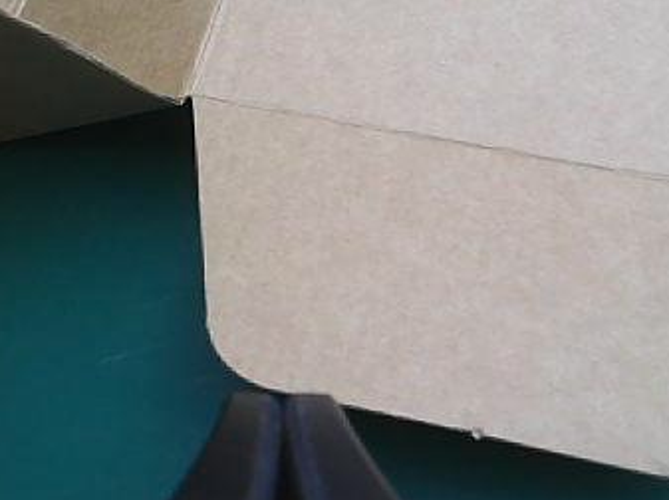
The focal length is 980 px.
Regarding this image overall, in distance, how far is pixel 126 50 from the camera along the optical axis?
320mm

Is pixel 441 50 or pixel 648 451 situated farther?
pixel 441 50

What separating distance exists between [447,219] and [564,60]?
0.072 metres

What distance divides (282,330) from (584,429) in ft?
0.259

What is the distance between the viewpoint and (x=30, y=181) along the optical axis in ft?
1.034

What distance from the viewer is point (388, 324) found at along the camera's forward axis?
0.869 feet

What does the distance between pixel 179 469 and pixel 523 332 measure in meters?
0.097

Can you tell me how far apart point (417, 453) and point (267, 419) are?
15.0cm

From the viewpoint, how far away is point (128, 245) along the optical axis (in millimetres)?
298

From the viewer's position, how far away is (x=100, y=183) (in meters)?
0.311

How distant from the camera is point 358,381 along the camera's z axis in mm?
254

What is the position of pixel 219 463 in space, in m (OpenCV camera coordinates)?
(-0.012, 0.021, 0.099)

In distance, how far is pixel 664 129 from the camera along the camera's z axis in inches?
11.65

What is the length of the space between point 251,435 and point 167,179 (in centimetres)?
21.3

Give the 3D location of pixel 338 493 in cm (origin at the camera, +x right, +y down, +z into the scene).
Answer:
(0.0, 2.3, 9.5)

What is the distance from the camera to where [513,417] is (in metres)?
0.246

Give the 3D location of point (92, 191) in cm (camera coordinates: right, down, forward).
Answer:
(-7.8, -1.9, 31.0)

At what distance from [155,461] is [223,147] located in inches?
3.86

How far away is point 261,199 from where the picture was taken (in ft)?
0.952

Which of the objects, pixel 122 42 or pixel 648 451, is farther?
pixel 122 42
